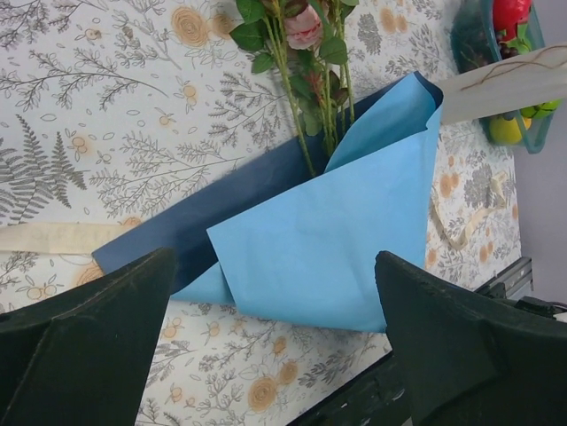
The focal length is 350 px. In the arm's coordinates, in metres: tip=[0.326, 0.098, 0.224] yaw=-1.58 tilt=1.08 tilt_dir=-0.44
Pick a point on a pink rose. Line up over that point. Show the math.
Pink rose: pixel (304, 28)
Where the gripper would land: (135, 244)
Error right in the image ~ 0.165 m
Error up in the image ~ 0.240 m
Image right, in the arm's axes = (cos(yaw), sin(yaw)) = (cos(-1.58), sin(-1.58)) = (-0.009, -1.000)
Image up, in the arm's axes = (-sin(yaw), cos(yaw)) = (1.000, -0.009)
Move = error right * image right + error up * image up = 0.165 * (-0.009, -1.000) + 0.240 * (1.000, -0.009) = (0.239, -0.167) m
Target = tip + move = (0.326, 0.098) + (0.239, -0.167) = (0.565, -0.069) m
Length of the move = sqrt(0.239**2 + (-0.167)**2) = 0.292 m
Lined up to begin with (within 0.02 m)? 0.292 >= 0.02, so no
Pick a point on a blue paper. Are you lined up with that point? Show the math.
Blue paper: pixel (296, 255)
Where the gripper would land: (135, 244)
Error right in the image ~ 0.135 m
Error up in the image ~ -0.011 m
Image right, in the arm's axes = (cos(yaw), sin(yaw)) = (cos(-1.58), sin(-1.58)) = (-0.009, -1.000)
Image up, in the arm's axes = (-sin(yaw), cos(yaw)) = (1.000, -0.009)
Move = error right * image right + error up * image up = 0.135 * (-0.009, -1.000) + (-0.011) * (1.000, -0.009) = (-0.012, -0.135) m
Target = tip + move = (0.326, 0.098) + (-0.012, -0.135) = (0.314, -0.037) m
Length of the move = sqrt((-0.012)**2 + (-0.135)**2) = 0.136 m
Lined up (within 0.02 m)? 0.136 >= 0.02, so no
